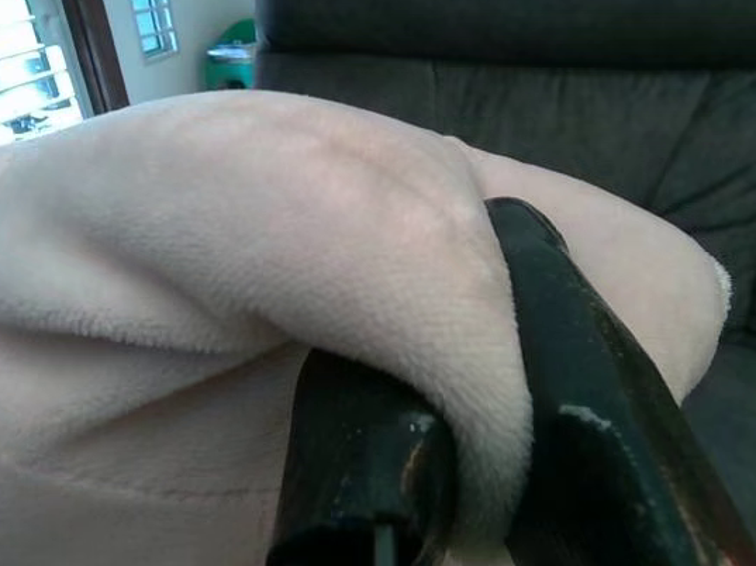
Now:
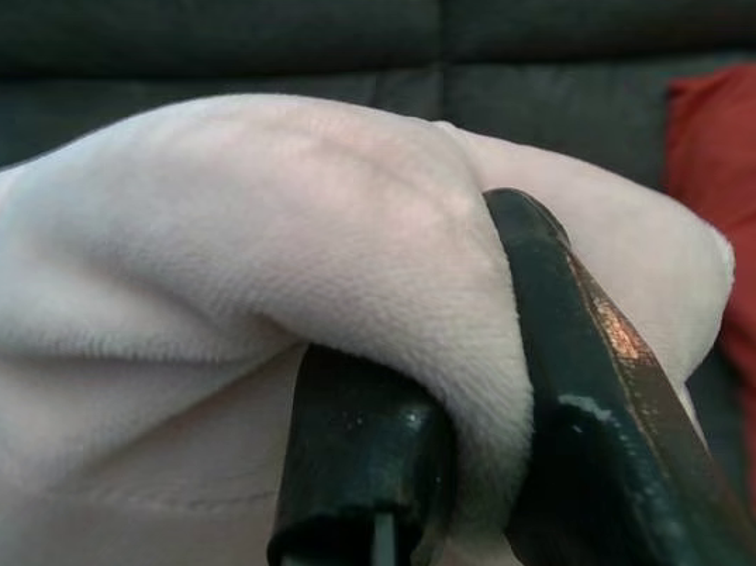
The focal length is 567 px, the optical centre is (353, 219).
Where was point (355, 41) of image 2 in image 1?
[696, 33]
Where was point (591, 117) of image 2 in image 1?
out of view
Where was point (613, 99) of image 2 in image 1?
out of view
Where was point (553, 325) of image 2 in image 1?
on the gripper
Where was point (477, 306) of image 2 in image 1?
moved
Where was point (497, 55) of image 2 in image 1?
out of view
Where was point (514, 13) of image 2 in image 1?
out of view
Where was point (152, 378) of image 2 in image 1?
moved
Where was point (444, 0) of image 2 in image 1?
out of view
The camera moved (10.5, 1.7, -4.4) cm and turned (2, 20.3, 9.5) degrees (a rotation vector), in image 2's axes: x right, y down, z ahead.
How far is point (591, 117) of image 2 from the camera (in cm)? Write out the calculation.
In image 1: out of view, so can't triangulate
Estimated depth ≈ 81.4 cm
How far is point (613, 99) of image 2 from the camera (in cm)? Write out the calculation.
In image 1: out of view, so can't triangulate
Estimated depth ≈ 81.4 cm
